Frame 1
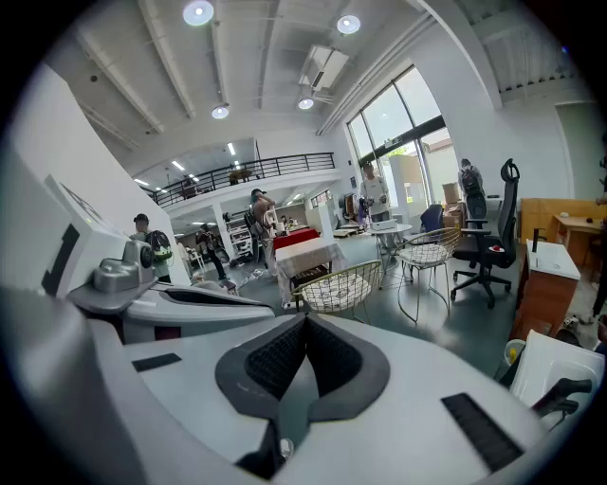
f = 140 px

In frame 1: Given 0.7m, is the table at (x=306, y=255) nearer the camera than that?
No.

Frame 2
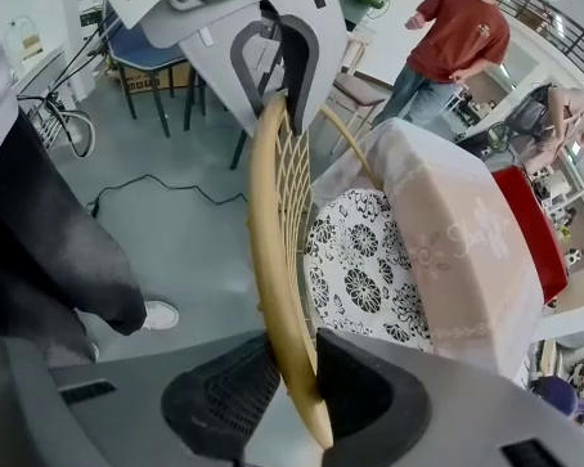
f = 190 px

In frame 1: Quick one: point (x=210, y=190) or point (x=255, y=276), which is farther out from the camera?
Point (x=210, y=190).

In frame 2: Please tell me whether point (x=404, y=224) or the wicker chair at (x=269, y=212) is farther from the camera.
Point (x=404, y=224).

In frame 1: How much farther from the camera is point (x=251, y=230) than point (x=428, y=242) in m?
0.86m.

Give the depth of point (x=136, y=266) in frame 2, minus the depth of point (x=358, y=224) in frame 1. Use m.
-4.49m.

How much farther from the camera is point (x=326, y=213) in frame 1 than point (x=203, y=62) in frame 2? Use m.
3.56m.

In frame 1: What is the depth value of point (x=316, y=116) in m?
5.18m.

